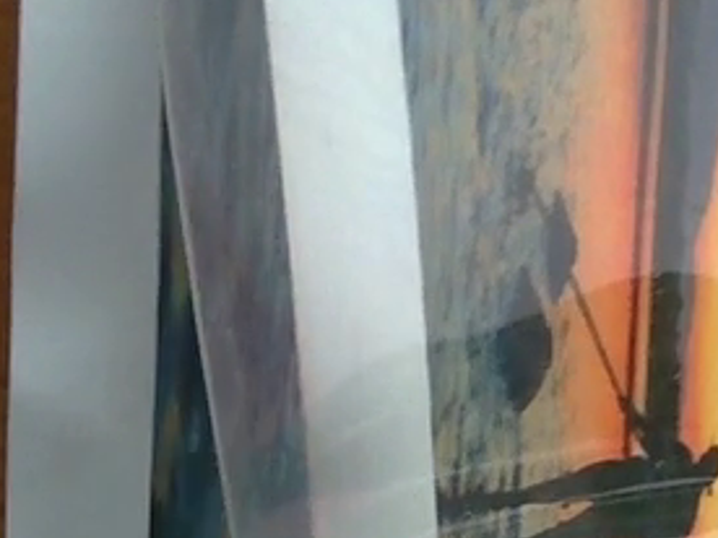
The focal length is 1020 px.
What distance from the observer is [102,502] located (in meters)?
0.12

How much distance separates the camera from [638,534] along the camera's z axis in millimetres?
183

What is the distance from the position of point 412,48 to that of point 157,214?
0.151 ft

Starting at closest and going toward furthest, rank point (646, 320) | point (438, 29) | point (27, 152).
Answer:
point (27, 152)
point (438, 29)
point (646, 320)

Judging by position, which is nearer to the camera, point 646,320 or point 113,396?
point 113,396

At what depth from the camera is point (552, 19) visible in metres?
0.17

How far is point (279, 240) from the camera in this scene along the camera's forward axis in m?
0.13

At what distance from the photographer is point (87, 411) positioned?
117 mm

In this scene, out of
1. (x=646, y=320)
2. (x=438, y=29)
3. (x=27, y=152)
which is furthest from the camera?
(x=646, y=320)

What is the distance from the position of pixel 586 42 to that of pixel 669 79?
25mm

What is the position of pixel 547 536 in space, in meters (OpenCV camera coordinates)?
(0.032, 0.045, 0.165)

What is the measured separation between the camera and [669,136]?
0.19 meters

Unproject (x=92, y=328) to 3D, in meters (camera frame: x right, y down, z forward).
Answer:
(-0.030, 0.007, 0.117)

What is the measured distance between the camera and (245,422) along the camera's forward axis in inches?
5.05

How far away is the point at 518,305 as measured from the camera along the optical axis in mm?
160

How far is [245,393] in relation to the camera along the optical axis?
128 millimetres

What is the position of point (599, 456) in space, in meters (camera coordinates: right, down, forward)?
(0.042, 0.033, 0.174)

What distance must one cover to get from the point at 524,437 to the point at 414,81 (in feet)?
0.19

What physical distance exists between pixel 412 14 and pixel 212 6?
0.105ft

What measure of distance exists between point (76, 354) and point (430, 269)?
53 mm

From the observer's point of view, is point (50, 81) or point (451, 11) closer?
point (50, 81)

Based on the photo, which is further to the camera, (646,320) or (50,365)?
(646,320)

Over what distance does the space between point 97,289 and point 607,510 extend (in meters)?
0.10
